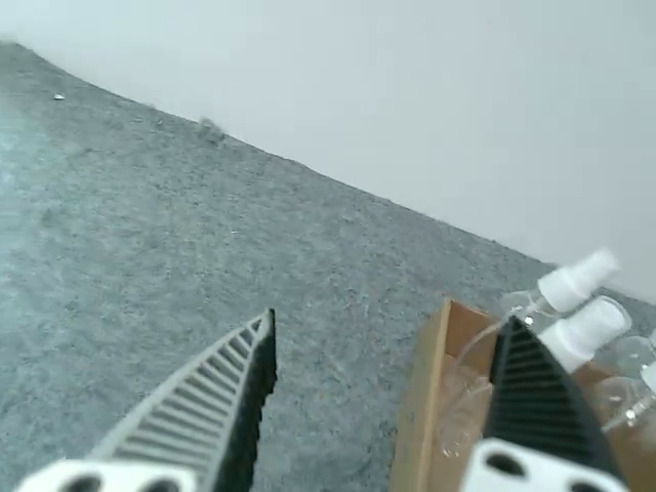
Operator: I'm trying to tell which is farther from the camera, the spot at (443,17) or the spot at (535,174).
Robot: The spot at (535,174)
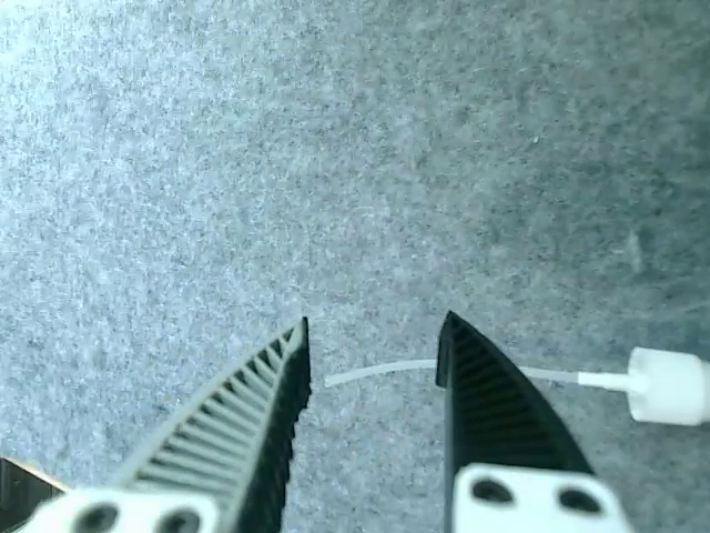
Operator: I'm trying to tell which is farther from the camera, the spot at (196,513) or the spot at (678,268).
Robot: The spot at (678,268)
